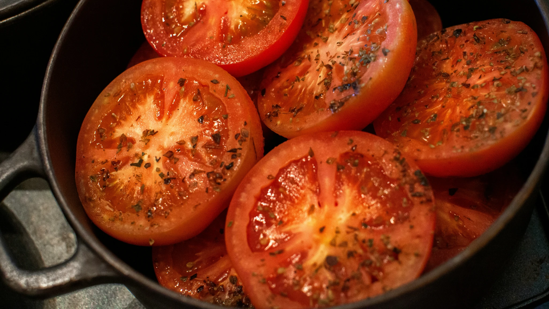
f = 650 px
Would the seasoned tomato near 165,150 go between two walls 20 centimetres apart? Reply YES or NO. YES
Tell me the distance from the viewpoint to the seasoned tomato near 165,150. It's about 25.5 centimetres away.
